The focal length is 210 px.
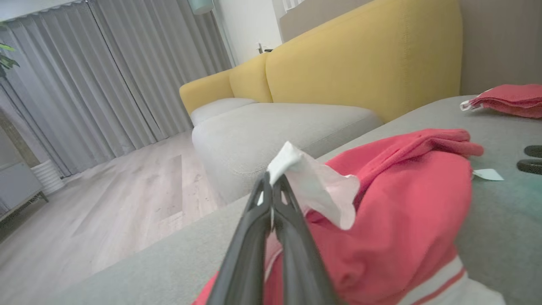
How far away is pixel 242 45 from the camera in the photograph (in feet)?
8.492

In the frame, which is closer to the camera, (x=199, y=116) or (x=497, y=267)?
(x=497, y=267)

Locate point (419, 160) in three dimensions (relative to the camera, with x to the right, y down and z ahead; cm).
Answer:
(16.8, 0.0, 23.0)

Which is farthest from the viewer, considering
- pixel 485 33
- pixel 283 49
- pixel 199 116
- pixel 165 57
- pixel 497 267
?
pixel 165 57

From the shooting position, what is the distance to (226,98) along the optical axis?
2615 mm

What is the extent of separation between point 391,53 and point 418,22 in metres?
0.099

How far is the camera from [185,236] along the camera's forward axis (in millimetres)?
320

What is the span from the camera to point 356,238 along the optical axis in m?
0.128

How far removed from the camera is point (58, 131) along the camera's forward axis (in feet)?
9.029

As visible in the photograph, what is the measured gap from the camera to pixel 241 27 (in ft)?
7.840

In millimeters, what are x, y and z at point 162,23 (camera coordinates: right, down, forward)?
(-1561, -1982, 2909)

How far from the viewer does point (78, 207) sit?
1643 mm

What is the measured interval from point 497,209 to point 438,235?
0.131m

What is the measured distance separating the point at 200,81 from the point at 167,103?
38.49 inches

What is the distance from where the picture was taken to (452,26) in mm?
620

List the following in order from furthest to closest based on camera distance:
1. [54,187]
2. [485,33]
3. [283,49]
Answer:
[54,187] > [283,49] > [485,33]

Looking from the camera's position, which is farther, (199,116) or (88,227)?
(199,116)

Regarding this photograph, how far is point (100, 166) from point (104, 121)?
2.186ft

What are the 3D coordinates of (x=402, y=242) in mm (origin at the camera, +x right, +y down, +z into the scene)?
(85, 53, 131)

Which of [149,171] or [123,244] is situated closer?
[123,244]

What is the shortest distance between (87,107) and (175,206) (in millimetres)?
2791

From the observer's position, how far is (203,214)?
103.0cm

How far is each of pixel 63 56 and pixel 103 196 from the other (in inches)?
90.69
